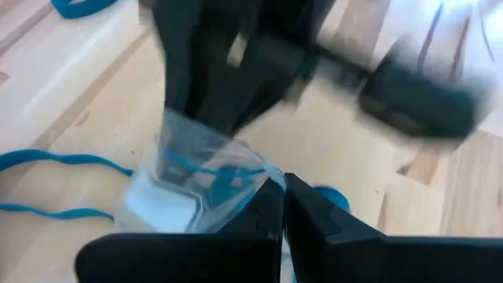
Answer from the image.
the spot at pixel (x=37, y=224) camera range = 18 cm.
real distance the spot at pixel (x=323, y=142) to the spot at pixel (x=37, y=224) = 23 cm.
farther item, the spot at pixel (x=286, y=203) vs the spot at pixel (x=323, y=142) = The spot at pixel (x=323, y=142).
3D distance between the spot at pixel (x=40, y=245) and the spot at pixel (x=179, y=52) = 18 cm.
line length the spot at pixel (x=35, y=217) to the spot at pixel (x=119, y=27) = 20 cm.
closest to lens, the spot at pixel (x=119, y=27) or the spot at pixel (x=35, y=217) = The spot at pixel (x=35, y=217).
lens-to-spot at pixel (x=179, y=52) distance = 11 cm.
